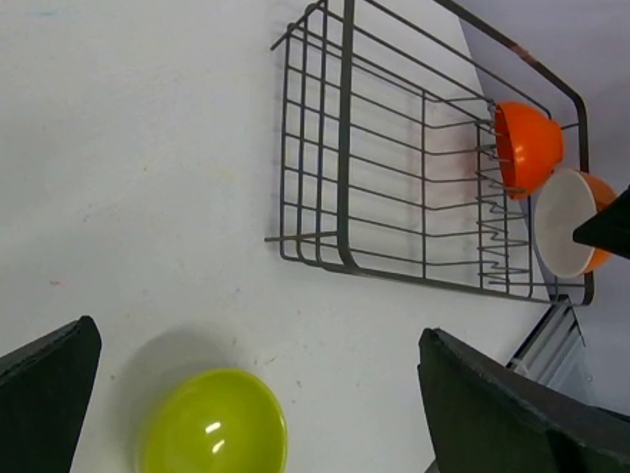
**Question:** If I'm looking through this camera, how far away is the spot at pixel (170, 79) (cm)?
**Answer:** About 43.6 centimeters.

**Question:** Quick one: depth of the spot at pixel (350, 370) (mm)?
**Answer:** About 531 millimeters.

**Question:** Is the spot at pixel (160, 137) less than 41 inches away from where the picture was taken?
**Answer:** Yes.

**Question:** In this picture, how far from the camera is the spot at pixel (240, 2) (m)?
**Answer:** About 0.493 meters.

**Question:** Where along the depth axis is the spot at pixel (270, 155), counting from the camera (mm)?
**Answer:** About 494 millimeters.

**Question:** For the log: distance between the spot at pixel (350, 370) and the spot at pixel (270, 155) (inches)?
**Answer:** About 8.5 inches.

